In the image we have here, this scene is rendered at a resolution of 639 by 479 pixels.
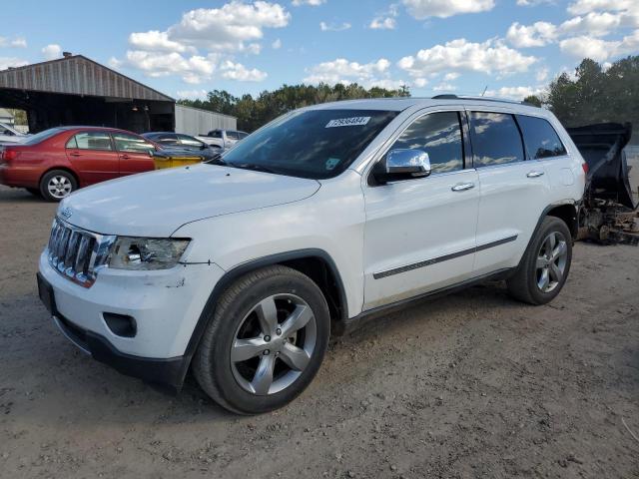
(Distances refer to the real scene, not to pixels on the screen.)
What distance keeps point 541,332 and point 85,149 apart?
29.6 ft

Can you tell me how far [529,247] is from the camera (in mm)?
4344

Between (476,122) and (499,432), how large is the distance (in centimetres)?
233

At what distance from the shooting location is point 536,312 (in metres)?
4.49

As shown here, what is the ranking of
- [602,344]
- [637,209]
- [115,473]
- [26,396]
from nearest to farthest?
[115,473]
[26,396]
[602,344]
[637,209]

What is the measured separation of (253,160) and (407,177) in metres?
1.19

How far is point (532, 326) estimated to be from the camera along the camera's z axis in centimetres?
417

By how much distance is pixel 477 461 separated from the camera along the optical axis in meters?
2.46

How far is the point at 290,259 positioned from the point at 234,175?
0.86 m

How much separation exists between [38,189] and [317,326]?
8.65 metres

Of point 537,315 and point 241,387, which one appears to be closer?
point 241,387

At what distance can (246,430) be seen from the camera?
2668mm

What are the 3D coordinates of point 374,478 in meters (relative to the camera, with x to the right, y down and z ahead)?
(0.26, 1.11, 2.32)

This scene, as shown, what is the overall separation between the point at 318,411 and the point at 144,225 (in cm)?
142

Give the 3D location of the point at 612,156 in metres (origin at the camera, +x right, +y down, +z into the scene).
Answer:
(4.19, -1.19, 7.14)

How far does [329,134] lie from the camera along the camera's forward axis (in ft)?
11.6

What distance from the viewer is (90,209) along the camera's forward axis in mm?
2754

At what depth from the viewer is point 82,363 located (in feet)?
10.8

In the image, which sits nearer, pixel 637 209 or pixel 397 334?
pixel 397 334

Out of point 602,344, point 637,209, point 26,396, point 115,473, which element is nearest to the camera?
point 115,473

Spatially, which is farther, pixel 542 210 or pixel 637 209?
pixel 637 209

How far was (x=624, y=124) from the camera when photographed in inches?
279

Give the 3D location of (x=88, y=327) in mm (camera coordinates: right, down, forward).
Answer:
(-1182, 452, 2551)
